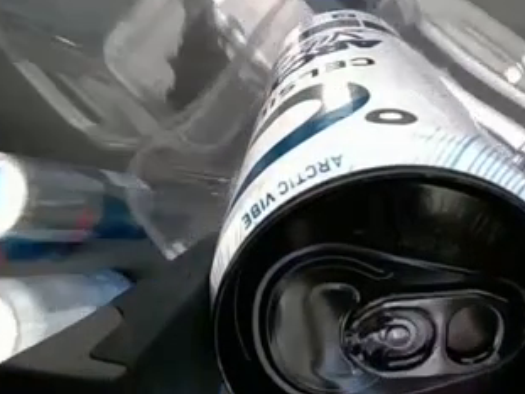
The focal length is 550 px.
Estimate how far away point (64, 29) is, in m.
0.499
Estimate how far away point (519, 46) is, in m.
0.384
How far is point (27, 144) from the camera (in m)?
0.490
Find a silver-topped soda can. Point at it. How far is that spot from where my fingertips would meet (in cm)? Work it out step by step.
Where the fingertips would meet: at (378, 246), depth ≈ 10.9 cm
Silver-topped soda can: at (19, 198), depth ≈ 31.5 cm
Ahead = object depth - fingertip depth = 31.5 - 10.9 = 20.6 cm
Right of the fingertips ≈ -18.8 cm
Down from the fingertips ≈ 0.8 cm
Total distance = √(ahead² + right² + down²) = √(20.6² + (-18.8)² + 0.8²) = 27.9 cm
